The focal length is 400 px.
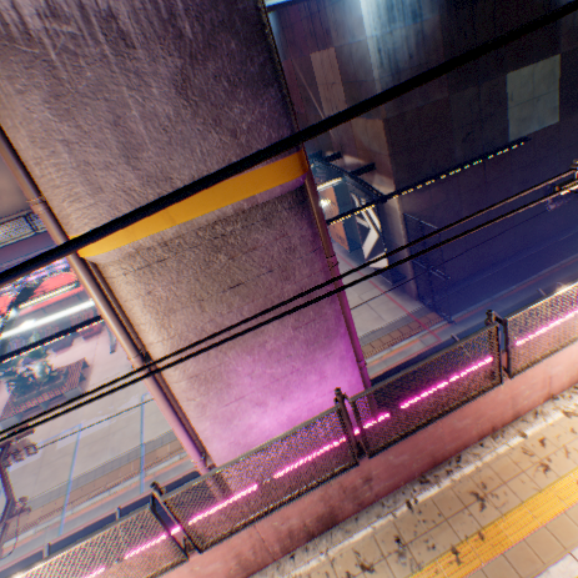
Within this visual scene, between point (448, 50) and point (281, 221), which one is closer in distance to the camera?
point (281, 221)

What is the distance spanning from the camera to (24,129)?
4371 millimetres

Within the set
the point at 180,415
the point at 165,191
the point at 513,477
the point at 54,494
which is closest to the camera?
the point at 165,191

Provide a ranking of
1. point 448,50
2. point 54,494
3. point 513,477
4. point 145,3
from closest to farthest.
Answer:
point 145,3, point 513,477, point 448,50, point 54,494

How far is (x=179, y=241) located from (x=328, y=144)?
18333 mm

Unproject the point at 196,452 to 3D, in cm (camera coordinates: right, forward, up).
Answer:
(-165, 758, -292)

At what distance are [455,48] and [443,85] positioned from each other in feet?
4.69

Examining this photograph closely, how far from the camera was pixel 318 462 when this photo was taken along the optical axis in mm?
5587

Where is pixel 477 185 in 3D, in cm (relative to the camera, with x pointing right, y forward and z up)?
(893, 1819, 494)

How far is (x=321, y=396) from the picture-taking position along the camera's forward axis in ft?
24.4

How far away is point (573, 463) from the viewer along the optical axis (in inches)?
235

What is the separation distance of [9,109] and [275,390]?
5.35m

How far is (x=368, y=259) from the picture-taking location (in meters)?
21.1

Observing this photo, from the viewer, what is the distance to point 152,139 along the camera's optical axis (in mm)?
4739

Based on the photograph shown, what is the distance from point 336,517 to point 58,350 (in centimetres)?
2566

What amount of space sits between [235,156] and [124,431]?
1702 cm

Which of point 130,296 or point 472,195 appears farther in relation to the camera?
point 472,195

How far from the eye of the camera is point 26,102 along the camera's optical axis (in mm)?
4245

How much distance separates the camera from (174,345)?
6075 millimetres

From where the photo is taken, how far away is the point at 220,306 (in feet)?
19.8

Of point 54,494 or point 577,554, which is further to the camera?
point 54,494

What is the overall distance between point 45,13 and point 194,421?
5.85 meters

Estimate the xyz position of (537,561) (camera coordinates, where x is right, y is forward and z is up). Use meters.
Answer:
(3.14, 5.22, -3.40)
